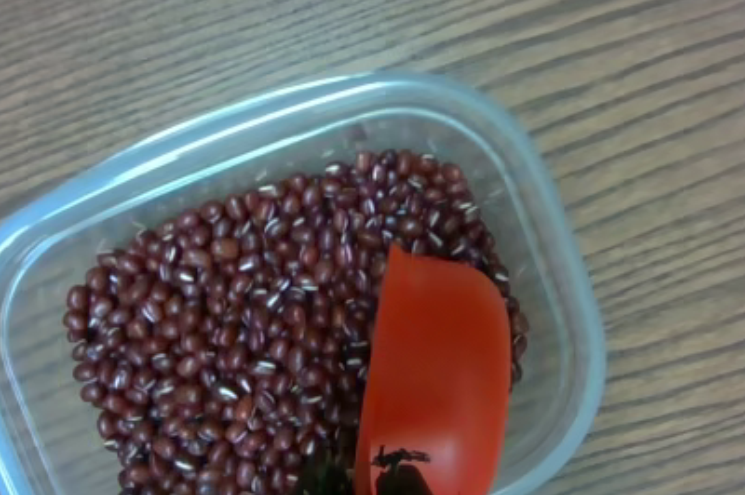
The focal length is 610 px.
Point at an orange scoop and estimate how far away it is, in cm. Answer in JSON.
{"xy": [436, 393], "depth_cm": 12.2}
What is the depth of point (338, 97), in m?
0.146
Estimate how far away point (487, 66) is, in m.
0.219
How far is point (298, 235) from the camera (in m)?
0.177
